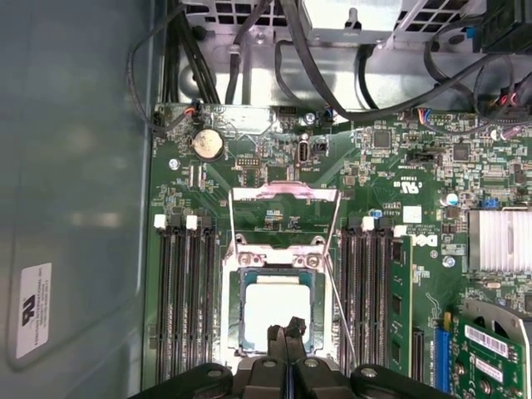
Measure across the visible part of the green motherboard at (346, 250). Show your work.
Physical size ≈ 22.9 cm
Opposite edges: (147, 245), (469, 254)
Size in the image = √((469 - 147)² + (254 - 245)²) = 322 px
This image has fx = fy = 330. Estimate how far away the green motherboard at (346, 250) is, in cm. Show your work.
Distance = focal length · physical size / size in the image = 330 · 22.9 / 322 = 23.5 cm
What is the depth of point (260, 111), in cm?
23.6
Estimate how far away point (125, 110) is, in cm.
19.5
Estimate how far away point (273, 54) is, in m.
0.252
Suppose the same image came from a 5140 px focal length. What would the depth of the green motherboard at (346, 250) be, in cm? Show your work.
Distance = focal length · physical size / size in the image = 5140 · 22.9 / 322 = 365.5 cm
